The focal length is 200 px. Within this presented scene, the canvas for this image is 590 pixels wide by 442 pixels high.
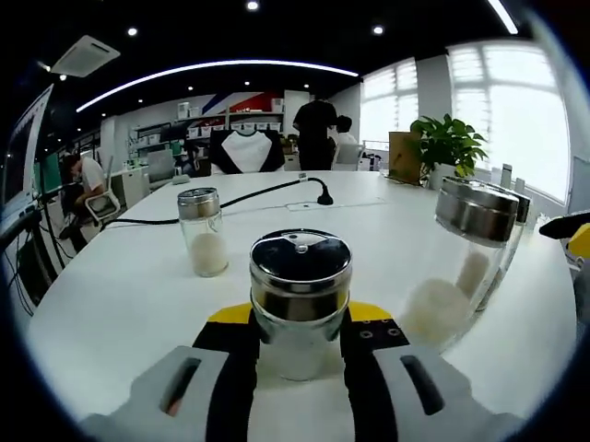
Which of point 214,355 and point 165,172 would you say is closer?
point 214,355

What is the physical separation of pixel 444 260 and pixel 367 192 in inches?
14.88

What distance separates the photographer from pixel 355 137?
400.4 cm

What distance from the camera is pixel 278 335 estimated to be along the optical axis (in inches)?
2.90

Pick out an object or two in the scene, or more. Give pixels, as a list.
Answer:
- steel-lidded glass seasoning bottle (299, 305)

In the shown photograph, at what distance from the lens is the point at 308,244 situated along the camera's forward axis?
0.081 metres

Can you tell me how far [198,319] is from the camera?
0.129m

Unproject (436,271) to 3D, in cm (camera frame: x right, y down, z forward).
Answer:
(16.9, 6.5, 19.4)

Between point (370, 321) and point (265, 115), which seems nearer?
point (370, 321)

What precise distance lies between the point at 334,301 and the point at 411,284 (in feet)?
0.503

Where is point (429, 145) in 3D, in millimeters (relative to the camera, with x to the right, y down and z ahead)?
(559, -327, 674)

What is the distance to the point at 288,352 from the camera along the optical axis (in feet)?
0.252

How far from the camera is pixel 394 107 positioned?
8.950 feet

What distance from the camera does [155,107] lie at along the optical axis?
3394mm

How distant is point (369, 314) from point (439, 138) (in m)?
0.840

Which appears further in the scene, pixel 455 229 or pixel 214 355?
pixel 455 229

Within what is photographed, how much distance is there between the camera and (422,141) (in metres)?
0.691

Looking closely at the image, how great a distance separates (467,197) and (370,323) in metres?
0.075
